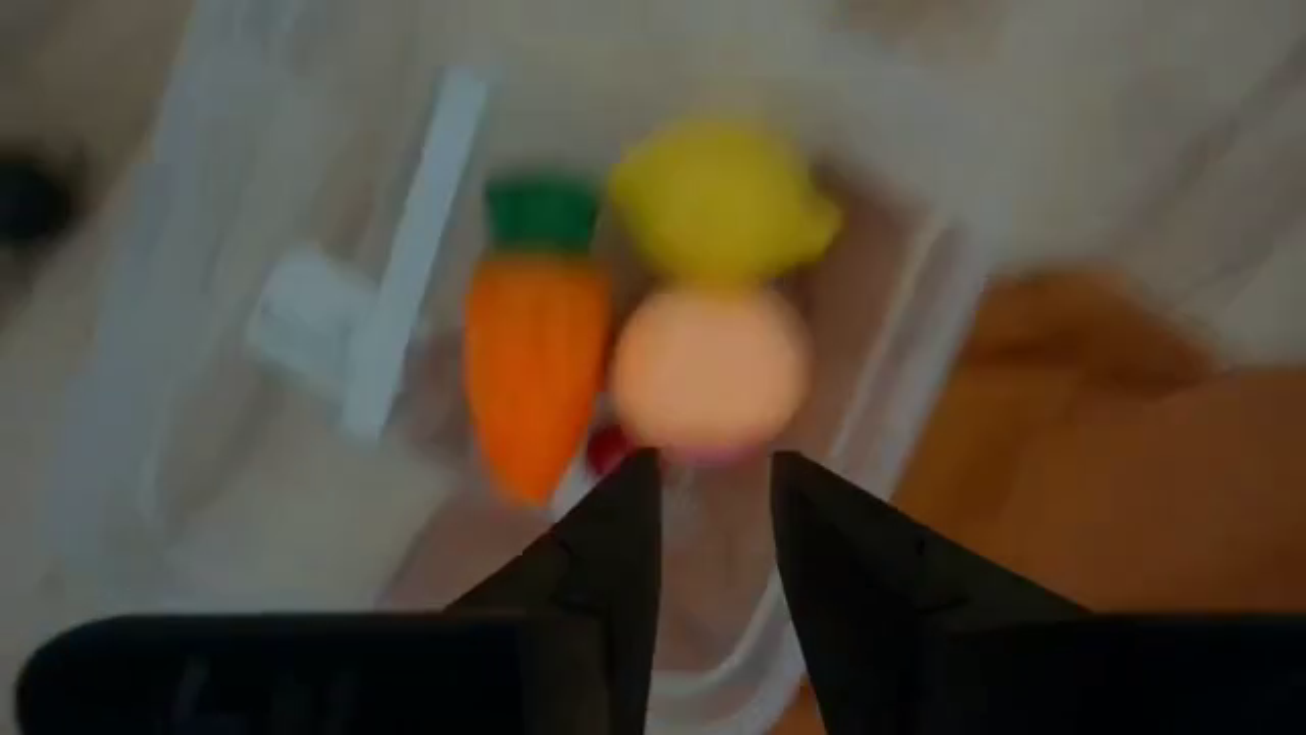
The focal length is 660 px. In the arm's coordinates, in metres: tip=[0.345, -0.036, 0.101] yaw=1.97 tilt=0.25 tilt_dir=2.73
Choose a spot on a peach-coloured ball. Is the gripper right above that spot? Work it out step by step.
Peach-coloured ball: at (709, 368)
Spot straight below the gripper: (651, 402)
Error right in the picture ≈ 0.015 m
Error up in the picture ≈ 0.009 m
Picture right, in the arm's axes = (cos(yaw), sin(yaw)) = (cos(1.97), sin(1.97)) = (-0.389, 0.921)
Picture up, in the arm's axes = (-sin(yaw), cos(yaw)) = (-0.921, -0.389)
Move = error right × picture right + error up × picture up = 0.015 × (-0.389, 0.921) + 0.009 × (-0.921, -0.389) = (-0.014, 0.010) m
Goal = tip + move = (0.345, -0.036) + (-0.014, 0.010) = (0.331, -0.026) m
Distance to move = √((-0.014)² + 0.010²) = 0.017 m
Lined up (within 0.02 m)? 0.017 < 0.02, so yes
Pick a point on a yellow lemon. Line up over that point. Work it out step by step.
Yellow lemon: at (719, 199)
Spot straight below the gripper: (651, 402)
Error right in the picture ≈ 0.017 m
Error up in the picture ≈ 0.051 m
Picture right, in the arm's axes = (cos(yaw), sin(yaw)) = (cos(1.97), sin(1.97)) = (-0.389, 0.921)
Picture up, in the arm's axes = (-sin(yaw), cos(yaw)) = (-0.921, -0.389)
Move = error right × picture right + error up × picture up = 0.017 × (-0.389, 0.921) + 0.051 × (-0.921, -0.389) = (-0.054, -0.004) m
Goal = tip + move = (0.345, -0.036) + (-0.054, -0.004) = (0.291, -0.040) m
Distance to move = √((-0.054)² + (-0.004)²) = 0.054 m
Lined up before moving (within 0.02 m)? 0.054 ≥ 0.02, so no
